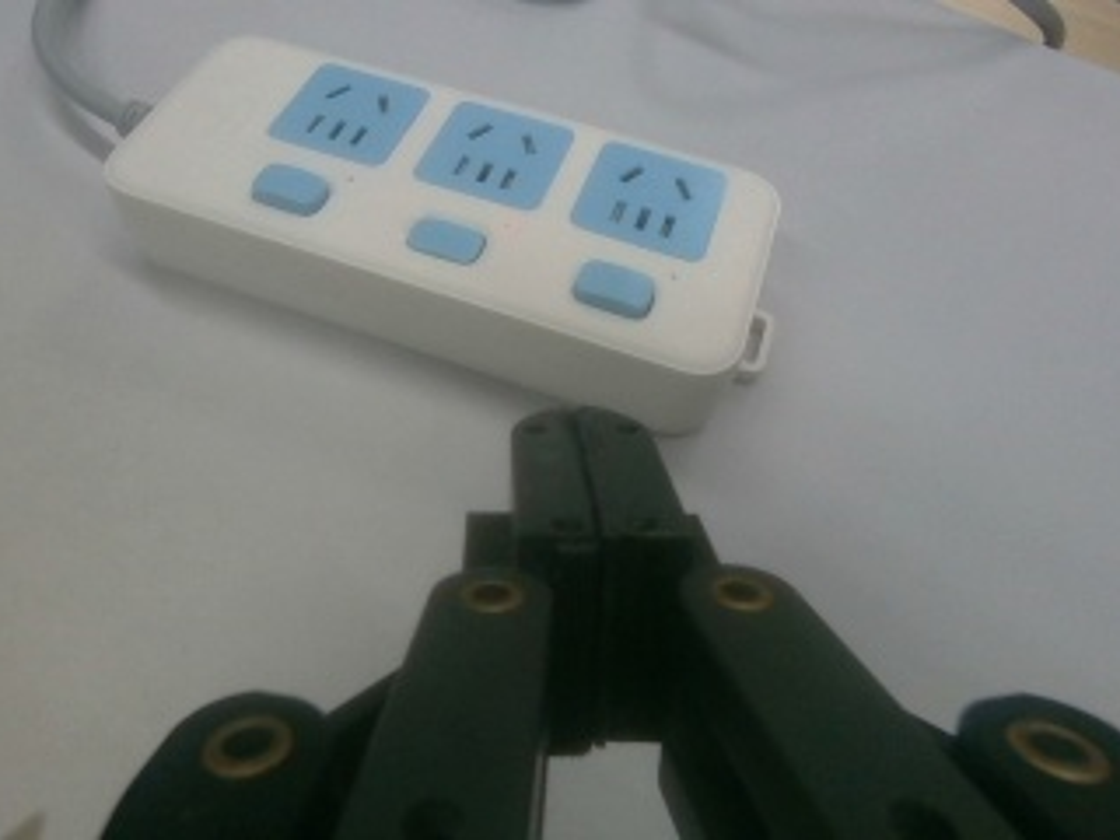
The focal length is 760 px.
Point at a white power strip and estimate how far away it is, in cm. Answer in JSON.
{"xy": [509, 239], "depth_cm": 18.5}
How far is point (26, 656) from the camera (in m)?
0.159
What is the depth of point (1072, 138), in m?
0.261
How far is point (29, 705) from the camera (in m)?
0.154
